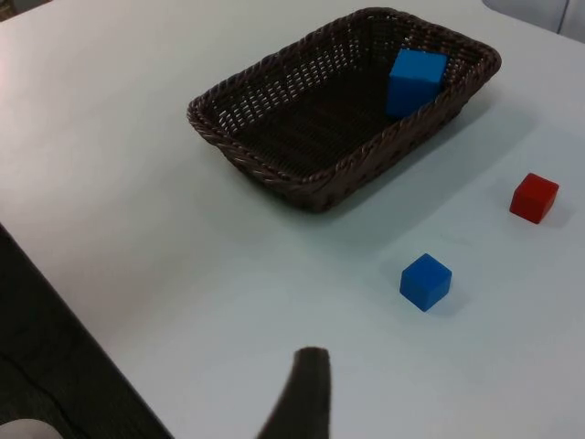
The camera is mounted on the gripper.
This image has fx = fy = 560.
which is longer irl, the small blue block located at (425, 283) or the basket located at (299, 121)
the basket
Does the width of the red block located at (533, 200) exceed 0.01 metres?
yep
Which horizontal direction in the frame leads the small blue block located at (425, 283) to the basket located at (299, 121)?
left
The red block located at (533, 200) is where the small blue block located at (425, 283) has to end up. Which way does it move, left or right?
right
Does the basket located at (299, 121) need to move down or up in the image so that it reaches the red block located at (533, 200)?
down
Which vertical direction in the frame gets the small blue block located at (425, 283) over to the red block located at (533, 200)?
up
